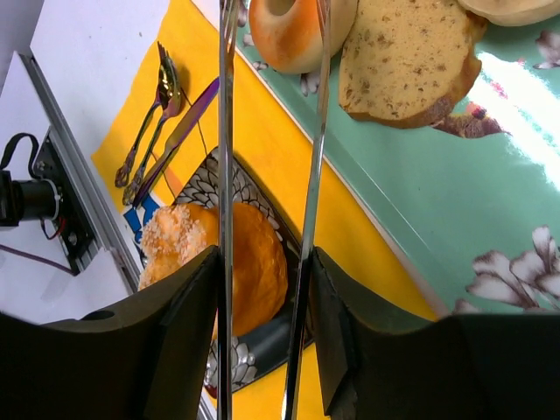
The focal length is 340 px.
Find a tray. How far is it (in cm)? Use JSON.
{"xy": [459, 190], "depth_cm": 22.9}
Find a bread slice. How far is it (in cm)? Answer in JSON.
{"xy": [409, 65], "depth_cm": 21.9}
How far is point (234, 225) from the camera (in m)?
0.282
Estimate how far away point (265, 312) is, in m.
0.290
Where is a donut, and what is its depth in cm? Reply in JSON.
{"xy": [284, 25], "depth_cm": 23.8}
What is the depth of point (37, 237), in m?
0.627
